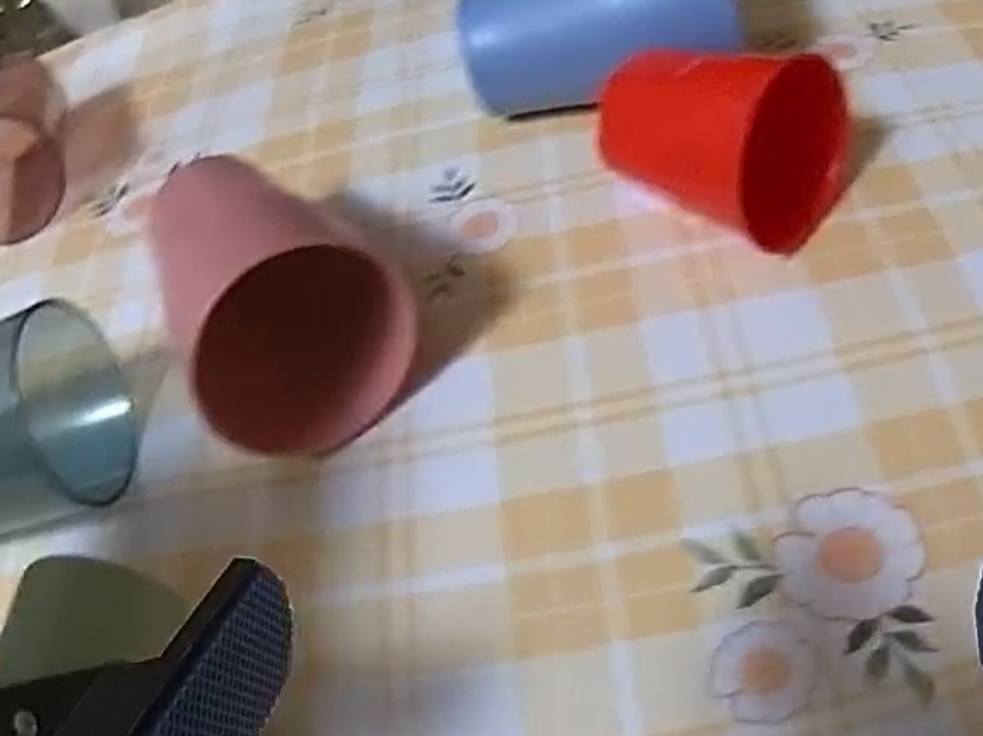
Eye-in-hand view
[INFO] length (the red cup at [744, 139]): 8.3 cm
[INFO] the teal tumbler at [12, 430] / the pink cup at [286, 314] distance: 10.2 cm
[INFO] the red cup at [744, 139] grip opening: 5.2 cm
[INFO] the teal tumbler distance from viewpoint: 22.9 cm
